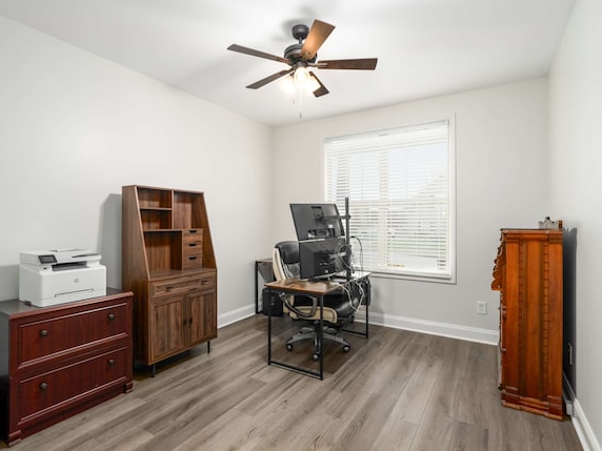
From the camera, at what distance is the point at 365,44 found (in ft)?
8.96

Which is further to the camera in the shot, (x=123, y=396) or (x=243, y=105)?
(x=243, y=105)

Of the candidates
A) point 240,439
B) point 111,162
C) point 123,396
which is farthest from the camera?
point 111,162

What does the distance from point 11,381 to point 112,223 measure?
4.71 feet

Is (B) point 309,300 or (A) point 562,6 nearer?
(A) point 562,6

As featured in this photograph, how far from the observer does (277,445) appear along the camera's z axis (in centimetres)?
196

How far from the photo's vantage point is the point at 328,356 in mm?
3239

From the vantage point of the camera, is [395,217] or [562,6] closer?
[562,6]

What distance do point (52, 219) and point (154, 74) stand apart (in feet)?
5.56

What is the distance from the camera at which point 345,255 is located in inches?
136

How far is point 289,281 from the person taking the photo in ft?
10.7

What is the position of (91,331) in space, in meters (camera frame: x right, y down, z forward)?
(-1.51, 0.76, 2.30)

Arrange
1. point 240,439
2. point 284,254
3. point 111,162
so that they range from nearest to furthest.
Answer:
point 240,439
point 111,162
point 284,254

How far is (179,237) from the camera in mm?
3370

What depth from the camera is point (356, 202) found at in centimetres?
446

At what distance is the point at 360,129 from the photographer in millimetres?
4371

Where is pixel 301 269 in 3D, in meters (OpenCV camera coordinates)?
(0.00, 0.41, 3.06)

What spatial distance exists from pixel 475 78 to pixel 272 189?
2947 millimetres

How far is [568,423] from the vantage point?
221 centimetres

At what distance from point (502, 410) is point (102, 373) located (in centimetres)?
287

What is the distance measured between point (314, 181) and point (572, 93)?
9.62 feet

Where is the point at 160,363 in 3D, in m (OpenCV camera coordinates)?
(-1.33, 1.30, 3.04)

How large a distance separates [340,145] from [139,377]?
3.59 m
